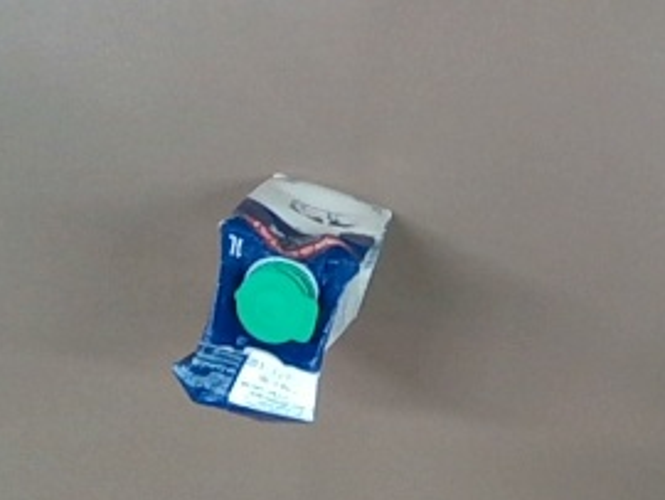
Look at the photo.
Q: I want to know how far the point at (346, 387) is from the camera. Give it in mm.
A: Maybe 593 mm.
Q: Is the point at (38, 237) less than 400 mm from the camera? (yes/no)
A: no
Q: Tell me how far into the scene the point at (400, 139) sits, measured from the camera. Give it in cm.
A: Somewhere near 56.4 cm.
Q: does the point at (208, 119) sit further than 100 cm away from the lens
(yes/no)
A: no
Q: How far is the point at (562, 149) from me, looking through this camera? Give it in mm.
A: Maybe 553 mm.
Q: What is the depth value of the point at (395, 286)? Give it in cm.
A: Close to 57.9 cm.
